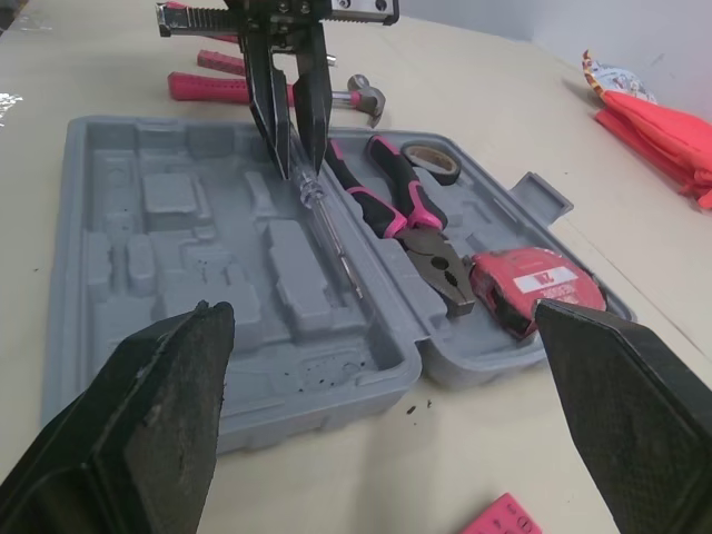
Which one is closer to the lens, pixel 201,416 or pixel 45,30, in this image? Pixel 201,416
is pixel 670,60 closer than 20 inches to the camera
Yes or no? No
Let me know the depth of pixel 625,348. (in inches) 2.7 inches
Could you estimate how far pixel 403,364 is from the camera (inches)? 6.3 inches
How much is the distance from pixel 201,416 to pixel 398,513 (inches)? 3.5 inches
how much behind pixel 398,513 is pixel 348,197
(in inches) 3.7 inches
